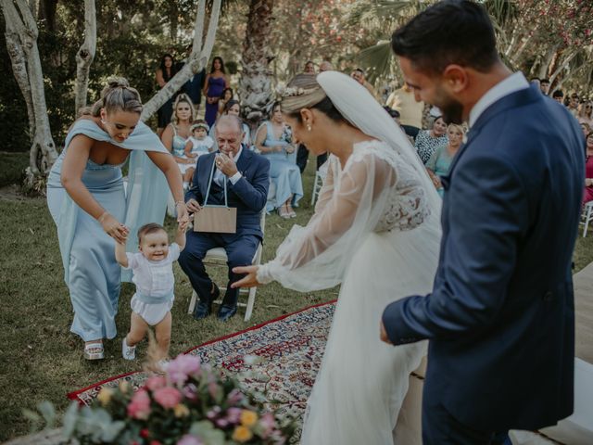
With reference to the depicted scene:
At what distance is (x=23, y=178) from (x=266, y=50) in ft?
15.0

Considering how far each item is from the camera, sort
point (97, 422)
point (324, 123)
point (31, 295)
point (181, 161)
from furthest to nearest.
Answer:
point (181, 161) → point (31, 295) → point (324, 123) → point (97, 422)

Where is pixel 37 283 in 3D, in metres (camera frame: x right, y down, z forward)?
(-2.35, 0.55, 5.03)

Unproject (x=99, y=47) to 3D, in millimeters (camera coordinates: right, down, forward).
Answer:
(-4280, -3797, 12062)

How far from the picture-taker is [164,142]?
7.48m

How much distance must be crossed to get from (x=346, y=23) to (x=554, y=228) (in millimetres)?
13504

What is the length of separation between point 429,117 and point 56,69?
26.8ft

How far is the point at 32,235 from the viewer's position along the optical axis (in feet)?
20.5

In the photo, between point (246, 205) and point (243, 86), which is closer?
point (246, 205)

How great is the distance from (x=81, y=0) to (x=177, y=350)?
12.3m

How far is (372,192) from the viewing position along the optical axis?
2299mm

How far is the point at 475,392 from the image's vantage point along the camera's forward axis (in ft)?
5.30

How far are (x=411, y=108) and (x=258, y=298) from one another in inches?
199

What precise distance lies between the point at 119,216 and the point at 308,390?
1961 mm

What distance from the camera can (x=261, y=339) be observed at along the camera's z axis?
4484 mm

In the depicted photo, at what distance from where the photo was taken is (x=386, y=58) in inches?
478

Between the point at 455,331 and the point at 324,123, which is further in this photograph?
the point at 324,123

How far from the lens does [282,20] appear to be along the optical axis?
71.8 feet

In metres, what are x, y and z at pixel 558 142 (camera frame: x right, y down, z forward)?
(0.69, -0.21, 1.46)

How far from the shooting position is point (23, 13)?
279 inches

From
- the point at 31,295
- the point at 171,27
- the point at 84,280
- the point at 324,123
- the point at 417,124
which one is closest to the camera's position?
the point at 324,123

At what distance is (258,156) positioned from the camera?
4.95 meters

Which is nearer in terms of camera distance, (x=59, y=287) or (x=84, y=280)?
(x=84, y=280)
